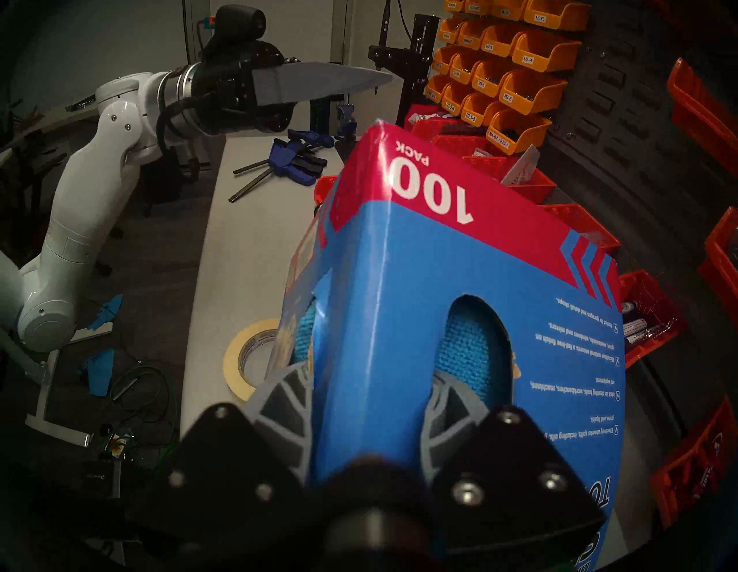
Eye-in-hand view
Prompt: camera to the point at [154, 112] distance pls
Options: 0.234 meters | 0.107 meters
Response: 0.234 meters

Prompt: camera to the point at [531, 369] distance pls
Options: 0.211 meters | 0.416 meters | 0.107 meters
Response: 0.107 meters

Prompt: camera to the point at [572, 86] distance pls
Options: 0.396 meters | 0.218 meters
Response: 0.396 meters

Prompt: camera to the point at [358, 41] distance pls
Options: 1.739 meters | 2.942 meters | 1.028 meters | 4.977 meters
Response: 1.739 meters

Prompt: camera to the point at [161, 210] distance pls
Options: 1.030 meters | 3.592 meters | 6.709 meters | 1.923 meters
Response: 1.923 meters

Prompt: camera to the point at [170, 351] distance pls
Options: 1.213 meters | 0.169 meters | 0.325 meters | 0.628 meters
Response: 1.213 meters

